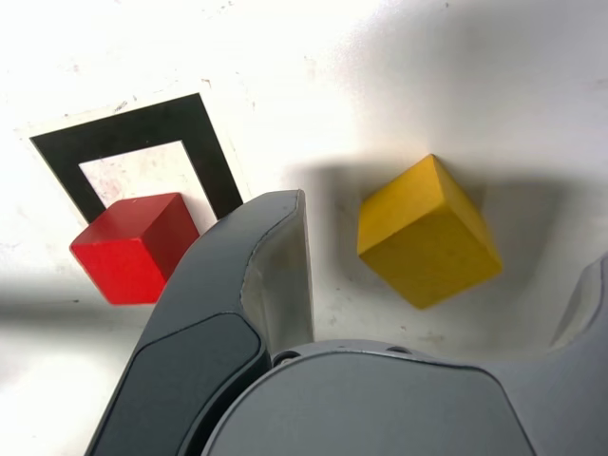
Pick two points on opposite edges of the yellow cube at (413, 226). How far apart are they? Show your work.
Real span ~ 5.5 cm
Edges: (384, 186), (461, 292)
Span in pixels = sqrt((461 - 384)**2 + (292 - 186)**2) = 131 px
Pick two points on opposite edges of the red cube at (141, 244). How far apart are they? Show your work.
Real span ~ 5.8 cm
Edges: (97, 286), (185, 205)
Span in pixels = sqrt((185 - 97)**2 + (286 - 205)**2) = 120 px
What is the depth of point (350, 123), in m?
0.157
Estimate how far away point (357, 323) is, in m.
0.228
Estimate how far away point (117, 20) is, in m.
0.147
